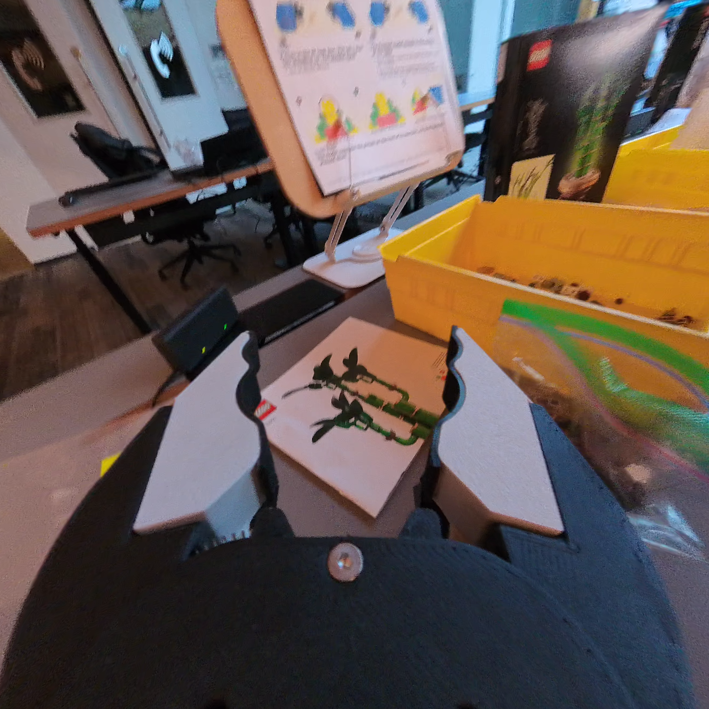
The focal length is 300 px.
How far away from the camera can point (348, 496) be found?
0.231m

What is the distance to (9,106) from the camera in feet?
8.618

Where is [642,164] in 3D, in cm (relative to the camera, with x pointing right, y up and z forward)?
(46.9, 31.0, 48.5)

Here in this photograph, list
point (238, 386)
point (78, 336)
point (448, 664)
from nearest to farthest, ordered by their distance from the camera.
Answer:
point (448, 664) < point (238, 386) < point (78, 336)

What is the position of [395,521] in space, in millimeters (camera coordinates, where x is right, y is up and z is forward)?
(30, -121, 215)

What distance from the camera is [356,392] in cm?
31.0

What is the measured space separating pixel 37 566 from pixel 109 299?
9.175 feet

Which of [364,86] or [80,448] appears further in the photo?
[364,86]

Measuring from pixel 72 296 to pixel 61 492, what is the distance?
10.266 ft

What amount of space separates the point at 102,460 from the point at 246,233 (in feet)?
10.782

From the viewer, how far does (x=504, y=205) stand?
407 millimetres

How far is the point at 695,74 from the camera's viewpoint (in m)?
0.919

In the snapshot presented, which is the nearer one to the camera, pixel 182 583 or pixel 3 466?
pixel 182 583

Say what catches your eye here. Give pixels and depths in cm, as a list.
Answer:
- zip bag [613, 391]: 12.7 cm
- instruction booklet [345, 452]: 26.0 cm

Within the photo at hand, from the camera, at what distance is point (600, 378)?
0.436 feet

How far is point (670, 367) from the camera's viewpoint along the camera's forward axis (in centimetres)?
14.9

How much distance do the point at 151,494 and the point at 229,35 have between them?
0.436 metres

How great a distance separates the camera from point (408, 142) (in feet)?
1.410
